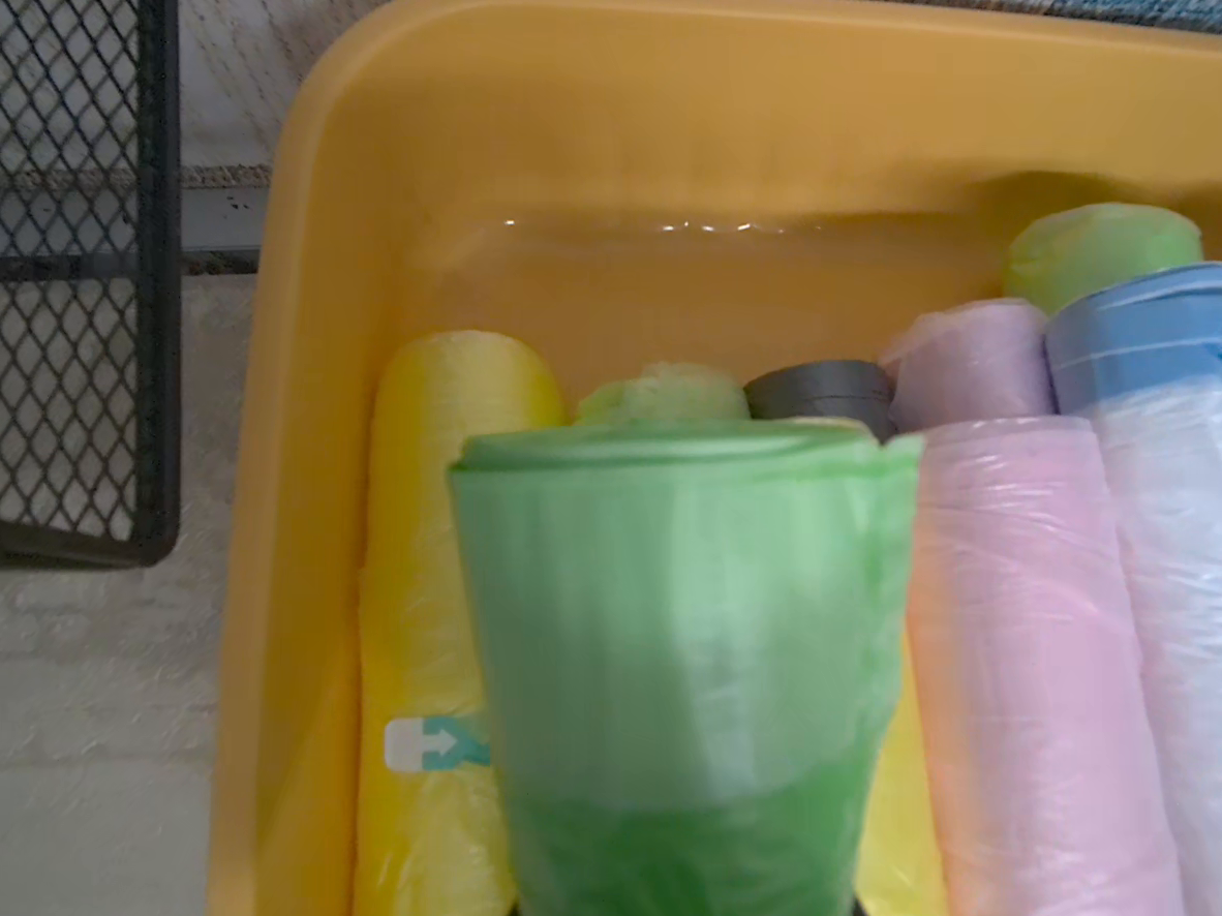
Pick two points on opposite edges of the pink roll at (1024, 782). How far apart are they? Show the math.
Physical span ≈ 4.3 cm
Opposite edges: (934, 802), (1155, 755)
Span in the image = √((1155 - 934)² + (802 - 755)²) = 226 px
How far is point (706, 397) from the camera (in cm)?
16.2
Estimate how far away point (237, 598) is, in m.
0.13
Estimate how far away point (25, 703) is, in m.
0.17
